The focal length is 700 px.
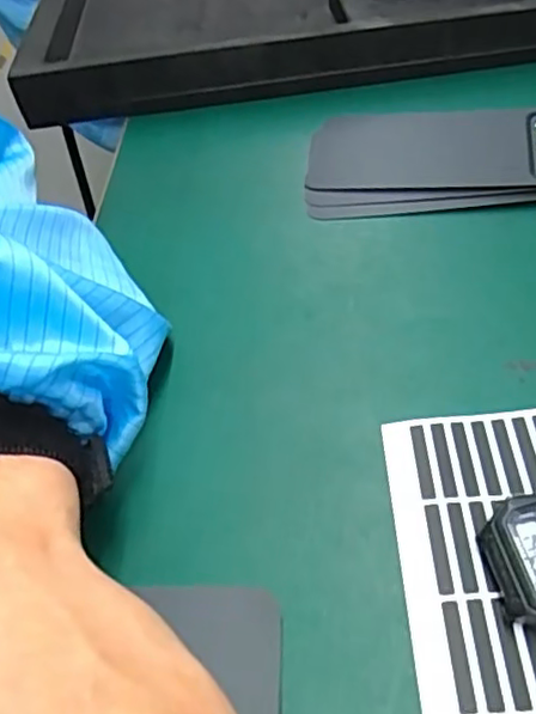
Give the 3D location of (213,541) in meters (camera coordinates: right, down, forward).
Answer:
(-0.017, 0.059, 0.239)

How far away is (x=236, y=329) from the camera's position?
0.302 meters

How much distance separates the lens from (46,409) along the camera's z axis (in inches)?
9.11

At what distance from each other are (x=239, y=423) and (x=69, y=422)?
6.3 cm

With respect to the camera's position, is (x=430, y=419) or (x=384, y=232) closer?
(x=430, y=419)

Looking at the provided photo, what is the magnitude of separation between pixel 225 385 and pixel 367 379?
5.6 cm

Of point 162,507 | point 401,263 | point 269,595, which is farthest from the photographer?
point 401,263

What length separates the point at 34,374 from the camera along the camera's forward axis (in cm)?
21.5

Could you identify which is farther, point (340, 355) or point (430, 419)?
point (340, 355)

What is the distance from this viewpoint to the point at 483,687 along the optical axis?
0.647ft

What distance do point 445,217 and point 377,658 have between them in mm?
206

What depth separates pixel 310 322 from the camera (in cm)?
29.9

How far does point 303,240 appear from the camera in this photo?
0.335m

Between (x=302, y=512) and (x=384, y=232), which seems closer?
(x=302, y=512)

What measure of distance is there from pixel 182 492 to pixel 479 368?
4.70 inches

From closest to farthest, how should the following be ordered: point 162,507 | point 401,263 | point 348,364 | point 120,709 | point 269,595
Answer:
point 120,709 → point 269,595 → point 162,507 → point 348,364 → point 401,263

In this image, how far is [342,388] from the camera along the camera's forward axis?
27.3 centimetres

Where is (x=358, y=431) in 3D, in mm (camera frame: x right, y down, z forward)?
(33, 27, 259)

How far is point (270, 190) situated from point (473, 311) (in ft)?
0.450

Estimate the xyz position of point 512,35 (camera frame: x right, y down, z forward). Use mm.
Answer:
(150, -197, 405)

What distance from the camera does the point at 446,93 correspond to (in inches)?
16.19

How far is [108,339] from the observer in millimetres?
243

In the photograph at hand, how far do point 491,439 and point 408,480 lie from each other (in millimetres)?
36
